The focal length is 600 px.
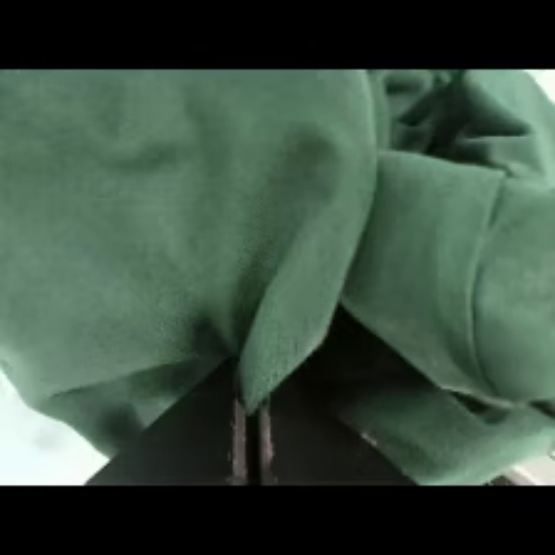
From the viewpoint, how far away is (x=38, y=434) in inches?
9.18

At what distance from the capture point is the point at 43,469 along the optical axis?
245mm
